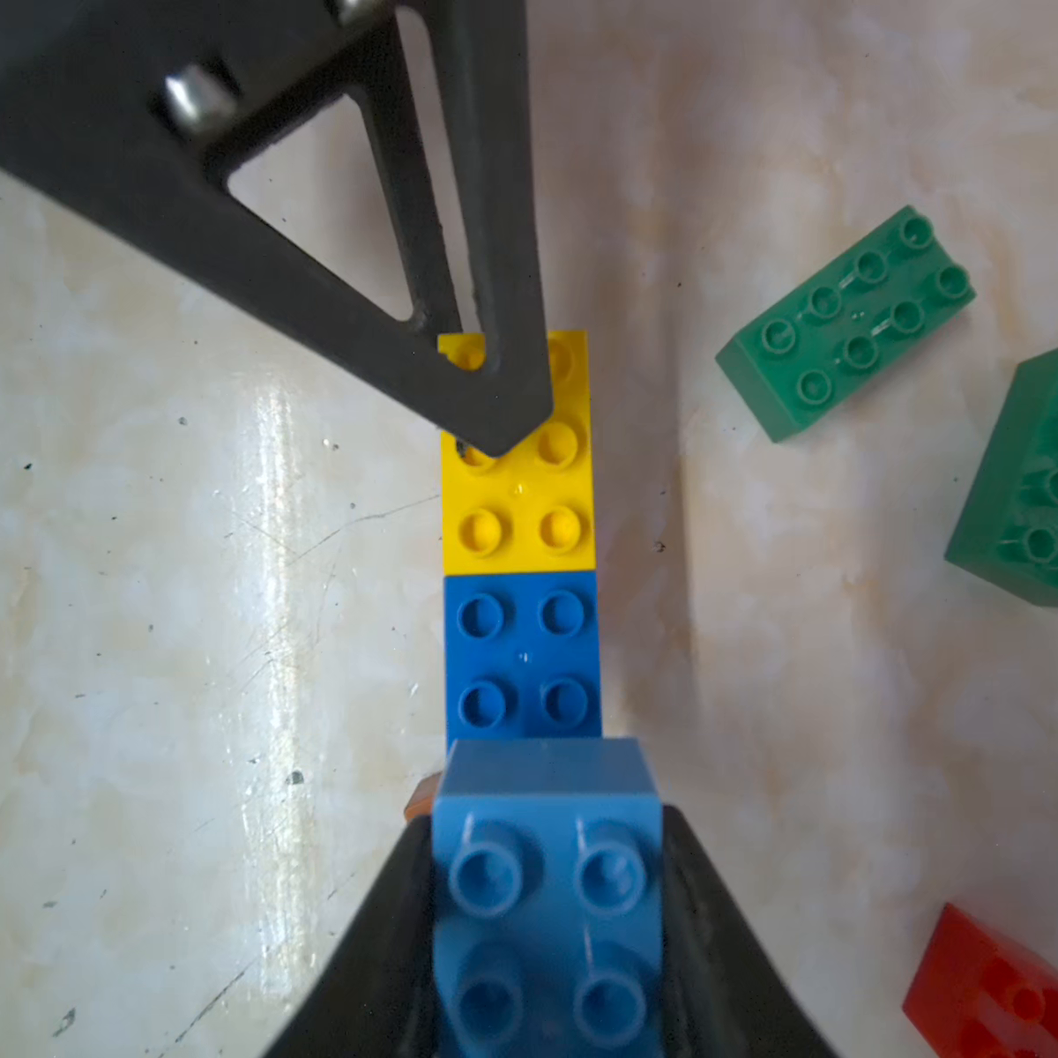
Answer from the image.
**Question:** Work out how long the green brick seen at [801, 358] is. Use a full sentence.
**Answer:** The span of the green brick seen at [801, 358] along its longest direction is 6.8 centimetres.

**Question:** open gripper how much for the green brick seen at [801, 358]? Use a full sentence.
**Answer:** The width across the green brick seen at [801, 358] works out to 3.1 centimetres.

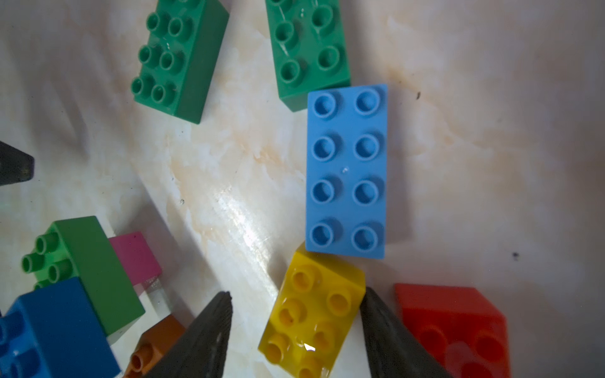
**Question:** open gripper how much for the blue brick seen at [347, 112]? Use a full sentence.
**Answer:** The width across the blue brick seen at [347, 112] works out to 3.2 centimetres.

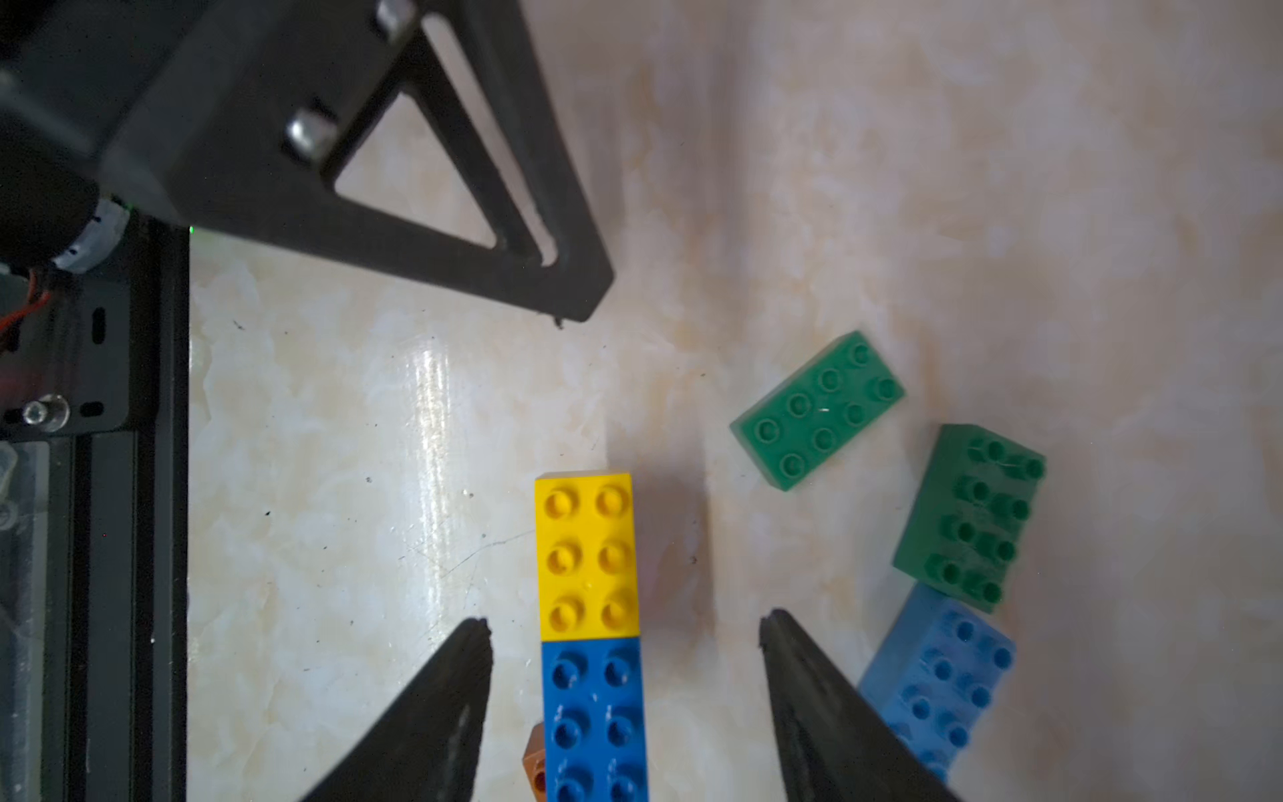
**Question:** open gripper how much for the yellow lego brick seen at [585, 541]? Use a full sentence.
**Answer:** The width across the yellow lego brick seen at [585, 541] works out to 3.0 centimetres.

